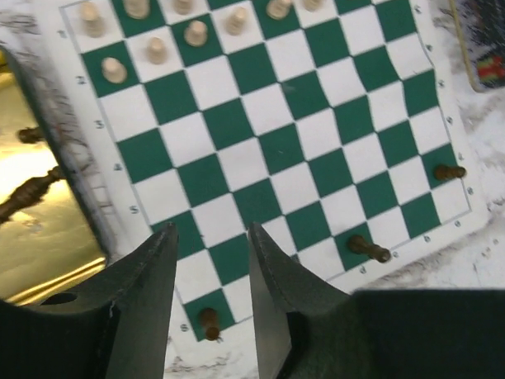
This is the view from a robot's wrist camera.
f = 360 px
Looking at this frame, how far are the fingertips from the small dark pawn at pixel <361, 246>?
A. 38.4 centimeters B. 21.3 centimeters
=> B
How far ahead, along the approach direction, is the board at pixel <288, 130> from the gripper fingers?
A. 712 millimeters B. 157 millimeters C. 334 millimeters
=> B
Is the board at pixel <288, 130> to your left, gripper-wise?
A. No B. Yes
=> A
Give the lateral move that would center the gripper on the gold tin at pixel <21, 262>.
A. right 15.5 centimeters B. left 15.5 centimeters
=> B
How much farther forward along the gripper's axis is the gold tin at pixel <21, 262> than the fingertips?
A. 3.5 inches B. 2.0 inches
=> B
